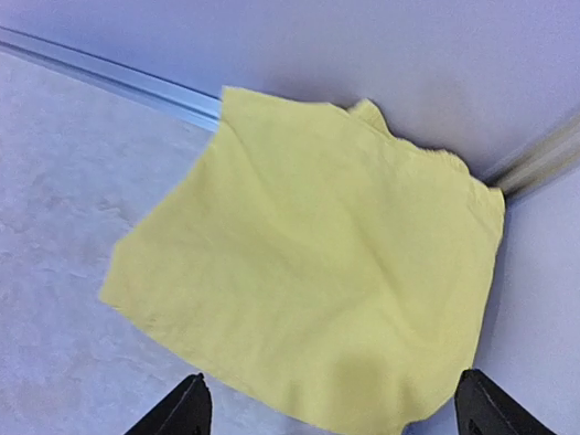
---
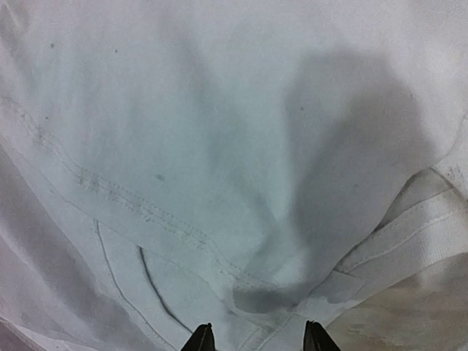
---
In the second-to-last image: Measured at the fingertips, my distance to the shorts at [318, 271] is 20 centimeters.
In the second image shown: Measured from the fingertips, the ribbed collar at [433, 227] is 8 centimeters away.
